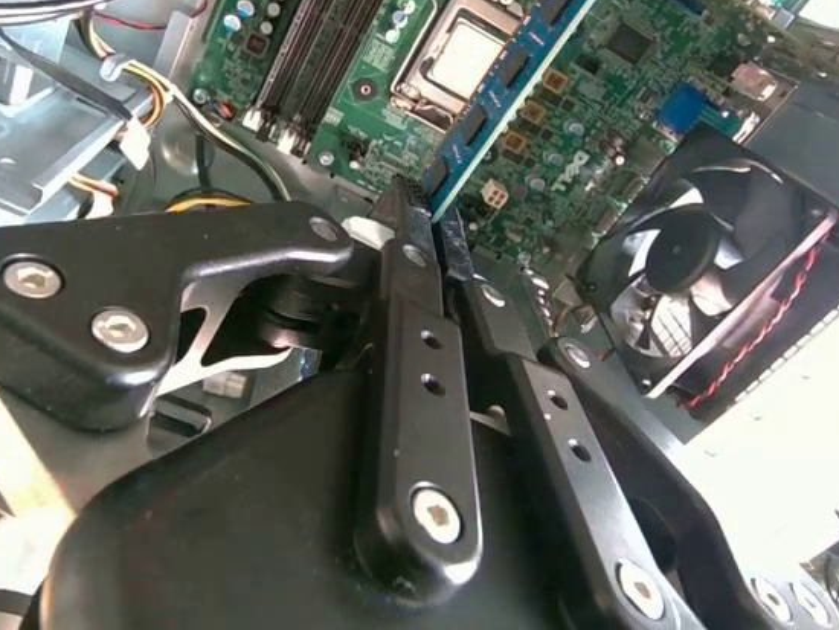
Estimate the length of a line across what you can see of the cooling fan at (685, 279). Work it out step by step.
Physical size: about 9.3 cm
Edges: (622, 358), (774, 171)
Size in the image = sqrt((774 - 622)^2 + (358 - 171)^2) = 241 px
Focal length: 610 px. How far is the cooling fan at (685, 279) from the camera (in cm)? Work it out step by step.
Depth = focal length * physical size / size in the image = 610 * 9.3 / 241 = 23.5 cm
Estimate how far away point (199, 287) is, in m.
0.092
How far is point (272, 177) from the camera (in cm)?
32.8
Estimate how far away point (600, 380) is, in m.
0.115
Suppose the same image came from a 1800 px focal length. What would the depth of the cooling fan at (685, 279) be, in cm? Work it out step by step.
Depth = focal length * physical size / size in the image = 1800 * 9.3 / 241 = 69.5 cm
